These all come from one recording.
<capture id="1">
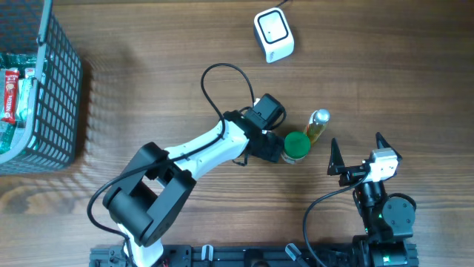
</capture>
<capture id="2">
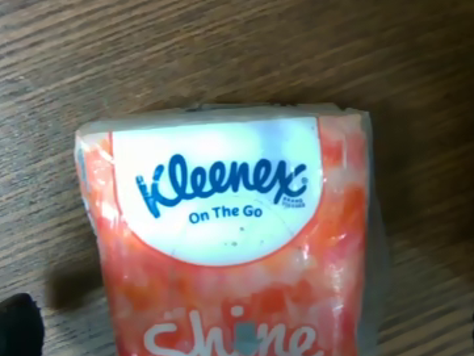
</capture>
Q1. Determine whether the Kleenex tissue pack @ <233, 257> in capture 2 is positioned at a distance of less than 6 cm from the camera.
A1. no

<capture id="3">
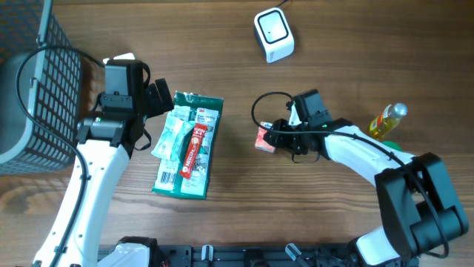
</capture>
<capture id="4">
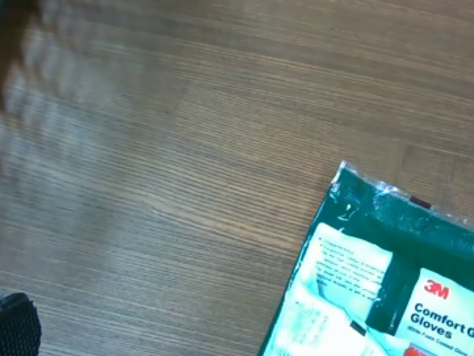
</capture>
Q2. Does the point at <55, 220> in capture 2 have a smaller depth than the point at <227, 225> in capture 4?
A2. yes

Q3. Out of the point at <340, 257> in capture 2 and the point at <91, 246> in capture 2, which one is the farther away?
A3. the point at <91, 246> in capture 2

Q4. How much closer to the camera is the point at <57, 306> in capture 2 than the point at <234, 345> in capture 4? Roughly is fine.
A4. 17 cm

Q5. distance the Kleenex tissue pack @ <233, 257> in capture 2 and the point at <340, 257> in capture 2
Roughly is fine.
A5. 2 cm

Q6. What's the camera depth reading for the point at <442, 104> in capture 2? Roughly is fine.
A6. 10 cm

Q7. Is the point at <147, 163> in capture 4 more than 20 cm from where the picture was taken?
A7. yes

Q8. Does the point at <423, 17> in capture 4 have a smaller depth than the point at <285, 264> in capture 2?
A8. no

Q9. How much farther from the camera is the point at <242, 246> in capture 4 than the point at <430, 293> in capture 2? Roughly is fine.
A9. 17 cm

